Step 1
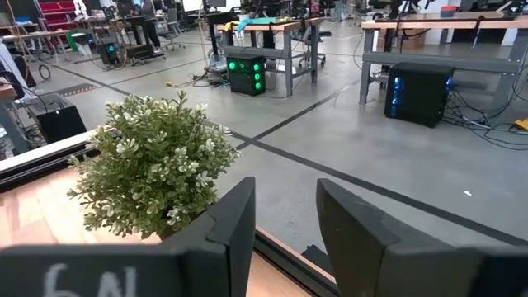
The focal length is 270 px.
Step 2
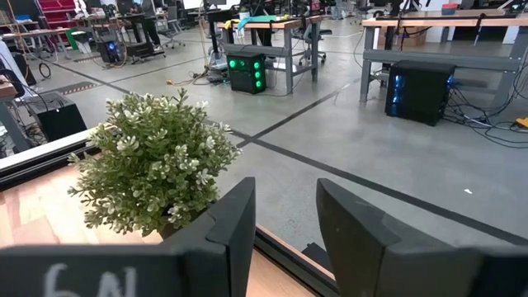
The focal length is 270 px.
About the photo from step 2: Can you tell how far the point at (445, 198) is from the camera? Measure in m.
1.57 m
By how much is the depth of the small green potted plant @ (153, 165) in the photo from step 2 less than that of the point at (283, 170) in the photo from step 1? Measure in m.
1.73 m
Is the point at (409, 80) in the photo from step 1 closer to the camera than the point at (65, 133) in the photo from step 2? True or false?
false
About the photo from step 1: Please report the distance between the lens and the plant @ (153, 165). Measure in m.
0.27 m
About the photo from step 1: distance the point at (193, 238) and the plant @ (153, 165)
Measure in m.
0.23 m
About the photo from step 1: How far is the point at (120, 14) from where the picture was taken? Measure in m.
5.20 m
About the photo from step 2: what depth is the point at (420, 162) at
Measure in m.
1.92 m
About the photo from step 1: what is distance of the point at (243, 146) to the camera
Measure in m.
2.39 m
